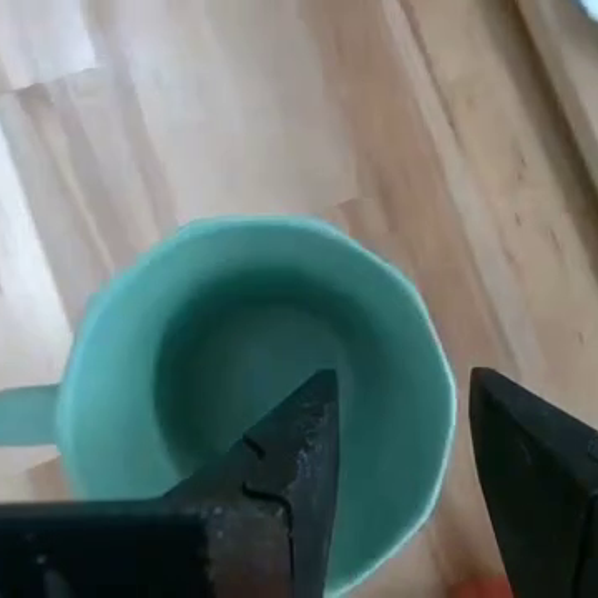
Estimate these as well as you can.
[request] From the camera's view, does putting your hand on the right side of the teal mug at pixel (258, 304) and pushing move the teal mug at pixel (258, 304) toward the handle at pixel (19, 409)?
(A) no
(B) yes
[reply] B
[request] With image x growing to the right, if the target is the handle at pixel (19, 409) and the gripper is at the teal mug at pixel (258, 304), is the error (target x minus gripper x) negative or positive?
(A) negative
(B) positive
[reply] A
